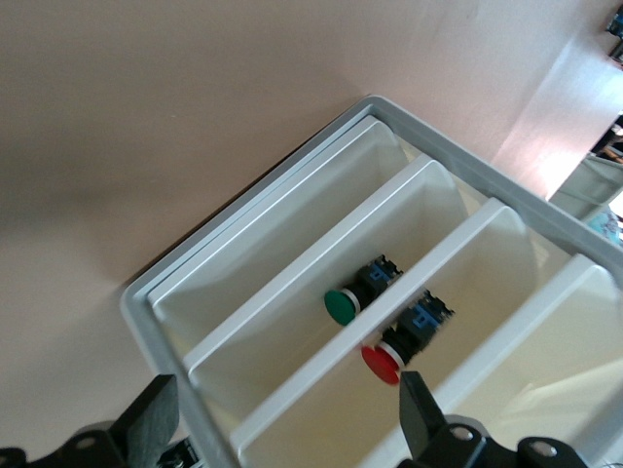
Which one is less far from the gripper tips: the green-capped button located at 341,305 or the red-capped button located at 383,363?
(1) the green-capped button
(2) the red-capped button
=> (2)
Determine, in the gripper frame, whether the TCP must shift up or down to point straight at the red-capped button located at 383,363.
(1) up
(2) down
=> (2)
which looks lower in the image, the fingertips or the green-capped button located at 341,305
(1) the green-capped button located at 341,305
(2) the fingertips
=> (2)
